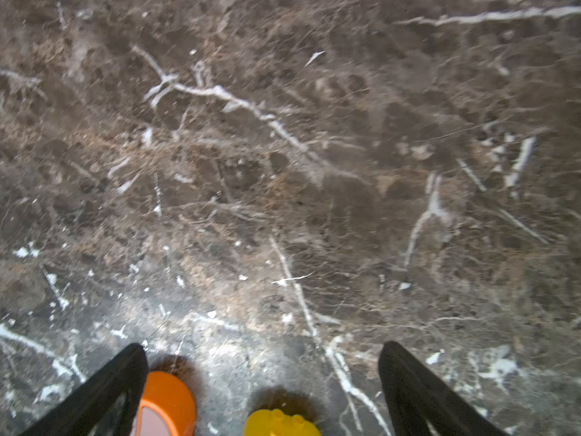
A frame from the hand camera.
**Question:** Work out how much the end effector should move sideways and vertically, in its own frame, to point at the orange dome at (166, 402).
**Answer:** The in-plane displacement from the gripper axis to the orange dome at (166, 402) amounts to 7.3 cm to the left and 11.0 cm down.

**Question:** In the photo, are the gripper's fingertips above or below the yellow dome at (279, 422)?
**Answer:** In the photo, the gripper's fingertips are above the yellow dome at (279, 422).

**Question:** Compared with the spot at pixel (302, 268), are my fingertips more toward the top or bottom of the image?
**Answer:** The fingertips are closer to the bottom edge than the spot at pixel (302, 268).

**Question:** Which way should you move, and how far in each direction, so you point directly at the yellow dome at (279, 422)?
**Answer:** Move 1.1 cm to the right and 12.0 cm down to align with the yellow dome at (279, 422).

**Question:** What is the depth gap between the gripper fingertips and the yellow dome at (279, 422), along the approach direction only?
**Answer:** Around 3.6 cm to go.

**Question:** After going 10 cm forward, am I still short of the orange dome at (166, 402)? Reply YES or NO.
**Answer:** NO.

